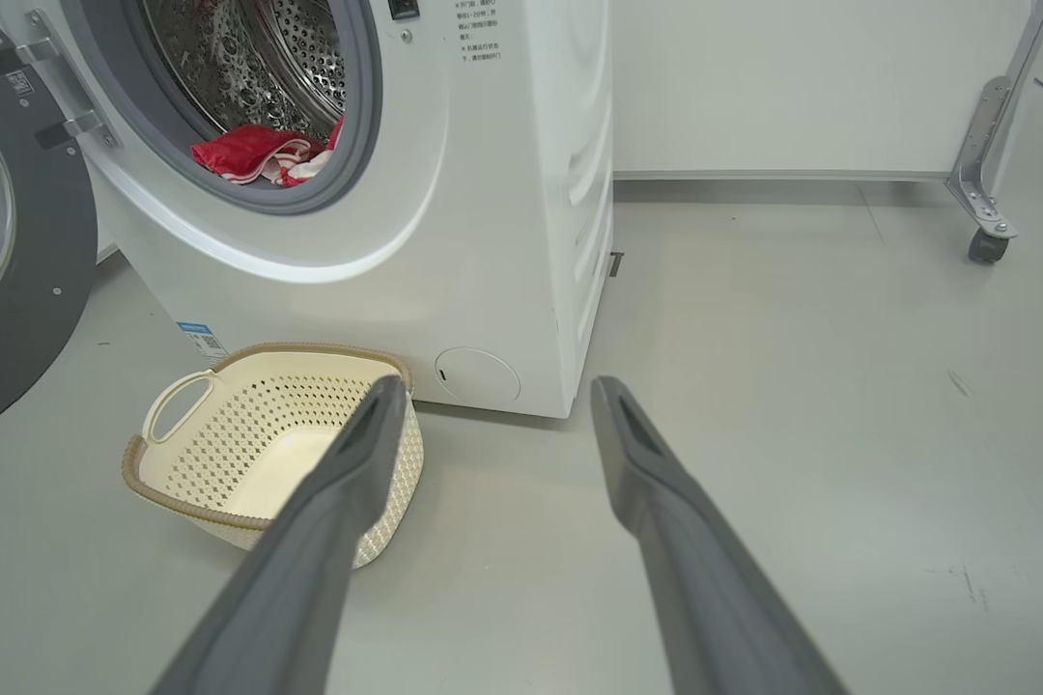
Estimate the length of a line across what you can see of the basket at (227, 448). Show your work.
Actual span: about 23.6 cm
Opposite edges: (168, 509), (331, 344)
Apparent span = sqrt((331 - 168)^2 + (509 - 344)^2) = 232 px
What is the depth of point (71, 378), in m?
0.871
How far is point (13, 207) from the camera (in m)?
0.417
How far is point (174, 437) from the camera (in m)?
0.519
